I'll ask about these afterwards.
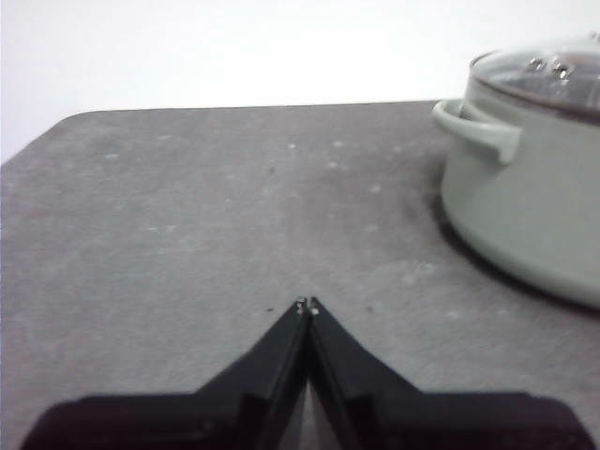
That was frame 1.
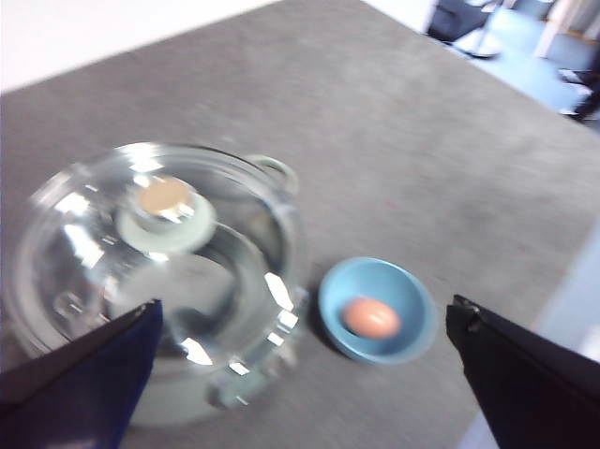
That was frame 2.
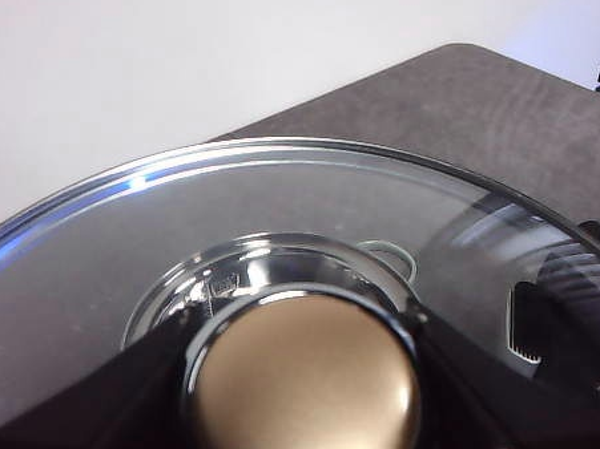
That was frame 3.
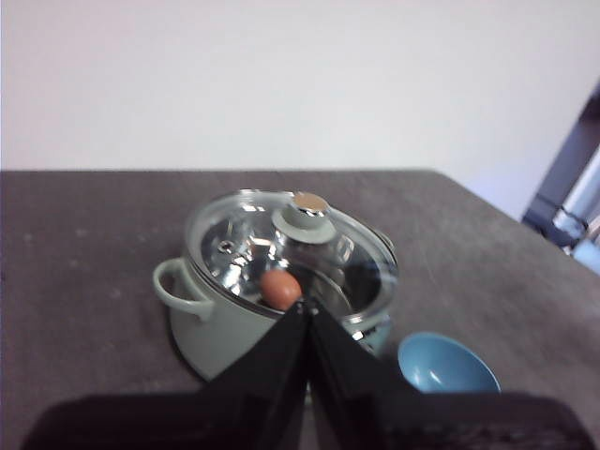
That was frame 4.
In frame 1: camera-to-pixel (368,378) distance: 8.3 cm.
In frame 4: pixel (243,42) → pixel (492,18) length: 66.0 cm.
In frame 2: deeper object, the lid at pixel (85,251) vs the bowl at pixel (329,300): The bowl.
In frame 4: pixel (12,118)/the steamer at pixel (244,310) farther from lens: Pixel (12,118).
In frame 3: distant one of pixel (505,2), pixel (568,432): Pixel (505,2).
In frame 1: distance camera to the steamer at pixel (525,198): 28.2 cm.
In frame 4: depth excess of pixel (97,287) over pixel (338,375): 45.5 cm.
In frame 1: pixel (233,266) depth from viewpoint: 35.7 cm.
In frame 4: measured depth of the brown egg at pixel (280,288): 52.3 cm.
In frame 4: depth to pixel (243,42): 80.1 cm.
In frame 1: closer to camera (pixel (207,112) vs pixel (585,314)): Pixel (585,314).
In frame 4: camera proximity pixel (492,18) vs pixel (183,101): Pixel (183,101).
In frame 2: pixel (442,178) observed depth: 67.5 cm.
